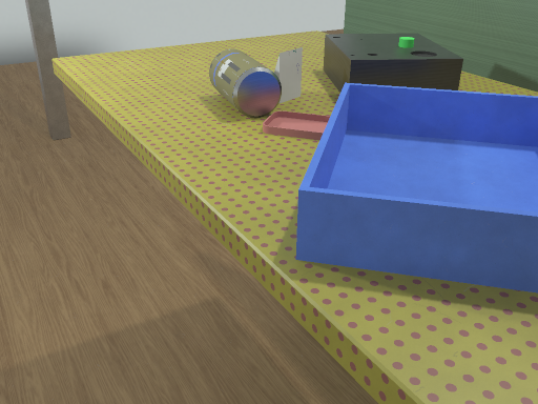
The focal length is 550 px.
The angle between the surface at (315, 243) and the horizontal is 90°.
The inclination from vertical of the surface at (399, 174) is 90°.
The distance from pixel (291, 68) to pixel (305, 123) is 11.6cm.
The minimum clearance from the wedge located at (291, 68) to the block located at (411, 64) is 6.2cm.
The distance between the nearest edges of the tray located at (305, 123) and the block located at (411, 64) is 9.4cm.
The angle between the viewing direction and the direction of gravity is 63°.
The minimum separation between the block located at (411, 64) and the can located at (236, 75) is 11.0cm.
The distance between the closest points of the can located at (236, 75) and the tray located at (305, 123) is 0.6cm.
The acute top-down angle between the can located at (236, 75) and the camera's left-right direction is 69°.
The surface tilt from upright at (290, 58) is 0°.
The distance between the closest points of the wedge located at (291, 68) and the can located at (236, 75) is 0.9cm.
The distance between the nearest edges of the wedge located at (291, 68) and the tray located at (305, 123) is 6.1cm.
